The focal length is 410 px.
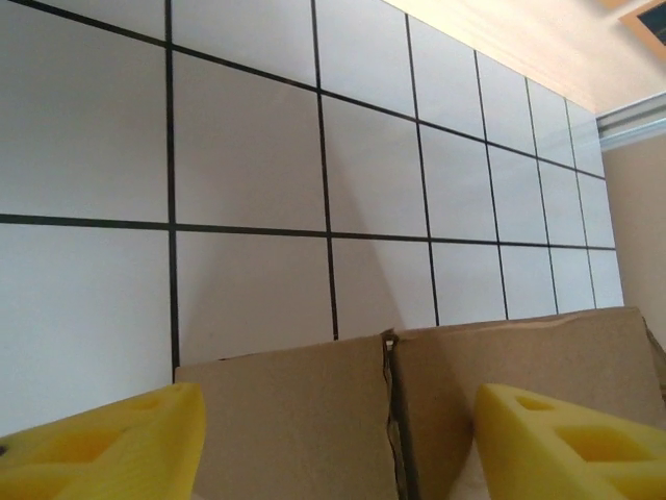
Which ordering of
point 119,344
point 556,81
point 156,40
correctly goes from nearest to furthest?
point 119,344, point 156,40, point 556,81

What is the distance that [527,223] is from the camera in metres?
0.428

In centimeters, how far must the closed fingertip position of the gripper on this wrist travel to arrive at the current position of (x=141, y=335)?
13.6

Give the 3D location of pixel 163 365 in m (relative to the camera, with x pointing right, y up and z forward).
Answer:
(-0.081, -0.055, 0.199)

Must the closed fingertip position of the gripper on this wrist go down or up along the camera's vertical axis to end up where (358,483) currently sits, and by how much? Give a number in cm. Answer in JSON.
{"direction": "down", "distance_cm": 1.9}

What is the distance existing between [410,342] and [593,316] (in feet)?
0.316

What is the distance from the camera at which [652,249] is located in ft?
1.854

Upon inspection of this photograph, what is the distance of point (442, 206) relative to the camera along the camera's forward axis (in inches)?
13.62

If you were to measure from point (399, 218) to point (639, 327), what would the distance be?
171 mm

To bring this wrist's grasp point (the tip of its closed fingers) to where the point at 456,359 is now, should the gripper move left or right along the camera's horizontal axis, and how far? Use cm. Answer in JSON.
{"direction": "right", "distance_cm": 2.9}

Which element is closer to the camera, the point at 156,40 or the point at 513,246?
the point at 156,40

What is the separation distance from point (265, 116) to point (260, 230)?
72mm

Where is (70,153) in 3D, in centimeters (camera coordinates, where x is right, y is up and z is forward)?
(-12.0, 4.5, 18.7)

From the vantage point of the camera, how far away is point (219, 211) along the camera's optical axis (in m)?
0.227

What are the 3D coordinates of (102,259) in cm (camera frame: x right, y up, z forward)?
(-10.6, -0.4, 18.9)

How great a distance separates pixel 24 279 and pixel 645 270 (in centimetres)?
69.5

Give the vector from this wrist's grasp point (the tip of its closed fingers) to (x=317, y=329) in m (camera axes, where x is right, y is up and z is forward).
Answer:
(-0.010, -0.014, 0.161)

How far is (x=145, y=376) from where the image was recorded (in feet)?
0.634

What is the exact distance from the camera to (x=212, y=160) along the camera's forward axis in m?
0.228

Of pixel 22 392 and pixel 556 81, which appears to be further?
pixel 556 81

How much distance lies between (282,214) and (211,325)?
3.08 inches

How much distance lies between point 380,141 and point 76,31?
198 millimetres

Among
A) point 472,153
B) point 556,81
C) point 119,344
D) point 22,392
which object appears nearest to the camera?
point 22,392

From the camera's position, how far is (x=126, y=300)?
193mm

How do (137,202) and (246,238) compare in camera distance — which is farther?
(246,238)

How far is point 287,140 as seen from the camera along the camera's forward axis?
0.856 feet

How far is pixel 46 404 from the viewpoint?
16.9 centimetres
